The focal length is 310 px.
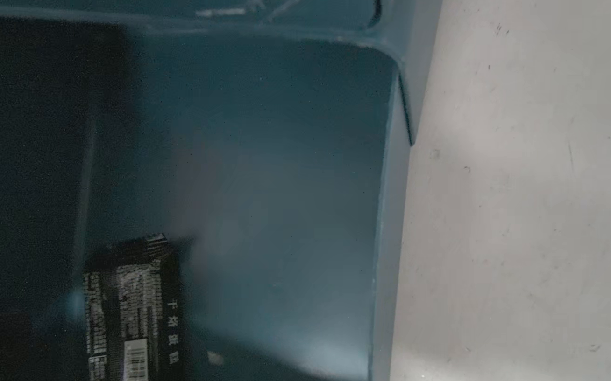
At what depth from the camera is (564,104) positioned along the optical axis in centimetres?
12.6

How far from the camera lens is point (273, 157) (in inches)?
6.16

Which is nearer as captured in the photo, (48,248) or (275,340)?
(275,340)

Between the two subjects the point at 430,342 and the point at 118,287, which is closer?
the point at 430,342

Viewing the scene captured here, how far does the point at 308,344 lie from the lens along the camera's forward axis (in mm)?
139

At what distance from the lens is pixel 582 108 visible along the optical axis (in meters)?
0.123

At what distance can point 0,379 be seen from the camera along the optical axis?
15.6 centimetres

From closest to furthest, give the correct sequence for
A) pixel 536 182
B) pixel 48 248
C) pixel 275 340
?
1. pixel 536 182
2. pixel 275 340
3. pixel 48 248

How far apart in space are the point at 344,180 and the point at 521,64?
89mm

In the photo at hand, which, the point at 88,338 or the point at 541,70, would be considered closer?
the point at 541,70

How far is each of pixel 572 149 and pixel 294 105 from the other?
0.121m

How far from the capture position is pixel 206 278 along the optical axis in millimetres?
160

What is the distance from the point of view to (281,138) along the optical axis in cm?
15.6

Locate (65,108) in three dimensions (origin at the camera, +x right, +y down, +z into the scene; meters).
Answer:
(-0.127, -0.039, 0.186)

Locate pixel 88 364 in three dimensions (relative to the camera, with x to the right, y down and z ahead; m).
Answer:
(-0.120, 0.092, 0.178)

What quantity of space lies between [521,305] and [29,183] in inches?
9.37

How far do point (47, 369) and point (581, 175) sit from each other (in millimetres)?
273

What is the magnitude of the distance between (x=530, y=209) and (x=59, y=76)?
0.780ft

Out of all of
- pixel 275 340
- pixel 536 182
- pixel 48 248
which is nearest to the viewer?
pixel 536 182

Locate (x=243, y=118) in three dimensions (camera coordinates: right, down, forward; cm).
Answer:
(-2.9, -3.2, 16.4)

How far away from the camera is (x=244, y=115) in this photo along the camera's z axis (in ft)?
0.539

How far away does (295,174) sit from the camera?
0.499 ft

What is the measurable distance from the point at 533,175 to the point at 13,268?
0.246 metres
